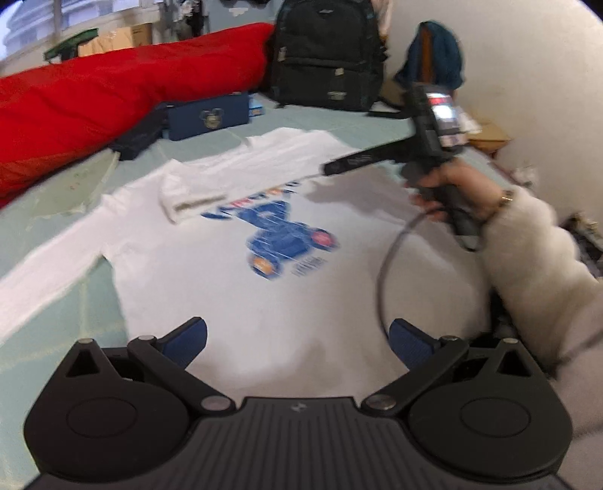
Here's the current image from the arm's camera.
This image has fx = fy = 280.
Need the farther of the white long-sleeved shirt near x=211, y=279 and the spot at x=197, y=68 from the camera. the spot at x=197, y=68
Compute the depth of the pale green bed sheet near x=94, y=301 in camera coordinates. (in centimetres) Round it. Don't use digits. twenty-five centimetres
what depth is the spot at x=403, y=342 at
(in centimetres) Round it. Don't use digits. twelve centimetres
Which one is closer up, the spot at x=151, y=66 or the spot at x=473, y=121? the spot at x=151, y=66
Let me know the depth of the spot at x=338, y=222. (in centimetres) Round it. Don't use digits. thirty-six centimetres
